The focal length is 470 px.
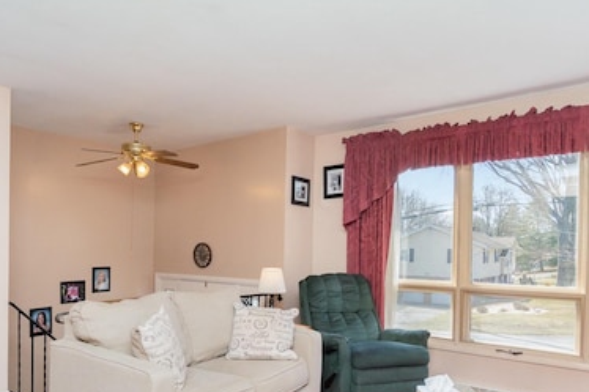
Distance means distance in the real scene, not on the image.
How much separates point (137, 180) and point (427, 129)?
3501 mm

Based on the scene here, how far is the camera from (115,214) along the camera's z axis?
556 cm

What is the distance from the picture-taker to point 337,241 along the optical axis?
4962 millimetres

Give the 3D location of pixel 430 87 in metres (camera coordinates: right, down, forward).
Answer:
(1.01, -0.81, 3.84)

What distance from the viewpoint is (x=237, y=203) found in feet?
16.8

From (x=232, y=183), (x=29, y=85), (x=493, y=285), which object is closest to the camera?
(x=29, y=85)

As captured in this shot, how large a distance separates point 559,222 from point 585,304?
65 cm

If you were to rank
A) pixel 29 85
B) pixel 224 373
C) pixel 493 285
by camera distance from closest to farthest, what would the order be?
1. pixel 224 373
2. pixel 29 85
3. pixel 493 285

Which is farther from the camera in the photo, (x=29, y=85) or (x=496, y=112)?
(x=496, y=112)

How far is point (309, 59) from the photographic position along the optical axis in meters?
3.21

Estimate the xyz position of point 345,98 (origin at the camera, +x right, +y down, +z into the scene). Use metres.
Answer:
(0.39, -0.78, 4.04)

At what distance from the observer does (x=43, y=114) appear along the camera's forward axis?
4.25 meters

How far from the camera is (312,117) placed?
4.56 metres

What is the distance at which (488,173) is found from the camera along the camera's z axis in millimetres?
4318

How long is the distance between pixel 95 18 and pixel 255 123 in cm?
234

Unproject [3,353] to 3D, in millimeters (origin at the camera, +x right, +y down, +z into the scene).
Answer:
(-2271, 1224, 3276)

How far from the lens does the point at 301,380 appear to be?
3.10 meters

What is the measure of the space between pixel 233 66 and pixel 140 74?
69 cm

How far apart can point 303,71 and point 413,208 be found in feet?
6.26

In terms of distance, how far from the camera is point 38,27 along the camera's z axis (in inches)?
102

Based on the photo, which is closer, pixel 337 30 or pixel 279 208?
pixel 337 30

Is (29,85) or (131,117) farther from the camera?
(131,117)

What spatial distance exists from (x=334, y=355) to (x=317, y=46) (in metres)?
2.26
